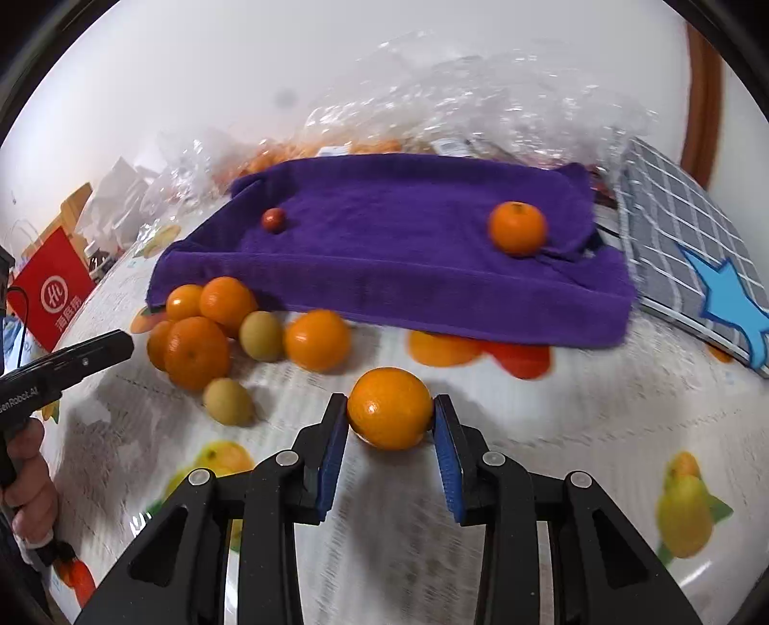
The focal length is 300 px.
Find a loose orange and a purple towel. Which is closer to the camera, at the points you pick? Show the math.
Loose orange: at (390, 423), depth ≈ 10.1 cm
Purple towel: at (409, 250), depth ≈ 21.4 cm
Depths: 10.1 < 21.4
Answer: loose orange
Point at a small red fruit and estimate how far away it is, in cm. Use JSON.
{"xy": [274, 220], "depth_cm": 24.1}
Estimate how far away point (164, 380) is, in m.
0.15
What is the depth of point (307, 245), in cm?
23.1
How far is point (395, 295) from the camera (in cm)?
15.6
